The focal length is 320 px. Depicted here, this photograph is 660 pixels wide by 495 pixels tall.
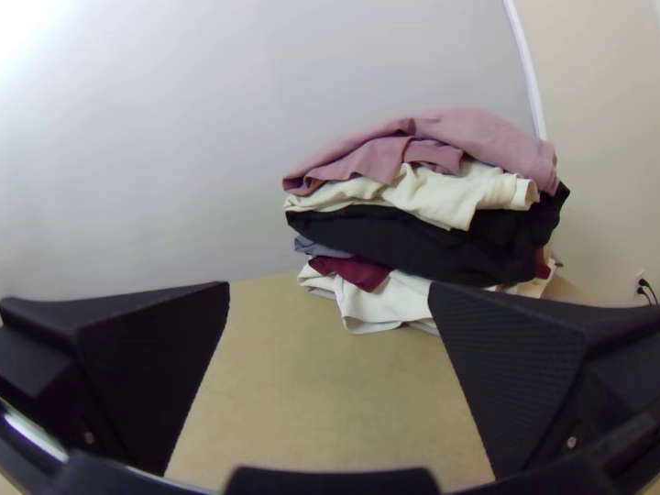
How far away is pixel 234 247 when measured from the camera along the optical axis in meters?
0.66

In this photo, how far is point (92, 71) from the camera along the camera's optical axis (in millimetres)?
505

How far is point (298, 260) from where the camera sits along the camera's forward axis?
67.0 centimetres

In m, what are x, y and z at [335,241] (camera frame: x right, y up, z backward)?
(0.006, 0.007, -0.385)

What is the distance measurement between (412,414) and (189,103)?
0.65 meters

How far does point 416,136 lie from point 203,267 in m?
0.56

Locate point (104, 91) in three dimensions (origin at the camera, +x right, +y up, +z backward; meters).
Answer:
(-0.532, 0.344, -0.527)

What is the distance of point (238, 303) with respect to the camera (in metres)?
0.49

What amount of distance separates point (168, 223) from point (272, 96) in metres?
0.36

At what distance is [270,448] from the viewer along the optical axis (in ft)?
0.70

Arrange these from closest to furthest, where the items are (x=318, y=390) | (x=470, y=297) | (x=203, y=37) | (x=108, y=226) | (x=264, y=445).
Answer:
(x=470, y=297) < (x=264, y=445) < (x=318, y=390) < (x=203, y=37) < (x=108, y=226)

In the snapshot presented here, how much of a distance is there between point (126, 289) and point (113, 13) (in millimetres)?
699

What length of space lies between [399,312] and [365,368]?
0.234ft

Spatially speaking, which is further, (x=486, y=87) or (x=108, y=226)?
(x=108, y=226)

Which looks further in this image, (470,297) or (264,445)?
(264,445)

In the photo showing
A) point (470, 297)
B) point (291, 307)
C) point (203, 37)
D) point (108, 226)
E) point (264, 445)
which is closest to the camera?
point (470, 297)

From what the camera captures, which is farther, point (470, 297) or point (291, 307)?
point (291, 307)

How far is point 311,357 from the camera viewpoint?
32.4 centimetres

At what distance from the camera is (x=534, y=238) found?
0.22 meters

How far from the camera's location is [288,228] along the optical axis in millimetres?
649

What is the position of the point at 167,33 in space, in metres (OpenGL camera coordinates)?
(-0.360, 0.451, -0.497)

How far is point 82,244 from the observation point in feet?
2.13

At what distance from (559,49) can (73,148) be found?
124.2 cm
